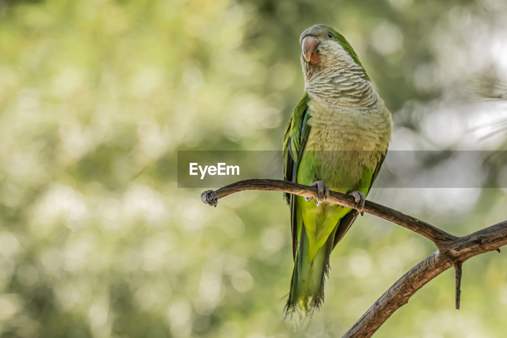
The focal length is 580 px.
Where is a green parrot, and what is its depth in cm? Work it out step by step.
Position in the image: (330, 156)
Edge pixels: (309, 312), (344, 38)
Apparent size = sqrt((344 - 309)^2 + (312 - 38)^2) = 276 px
Physical size: about 28.3 cm
Distance = focal length * physical size / apparent size = 580 * 28.3 / 276 = 59.5 cm
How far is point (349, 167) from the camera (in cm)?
58.4
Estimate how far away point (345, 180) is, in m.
0.59
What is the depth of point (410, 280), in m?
0.45
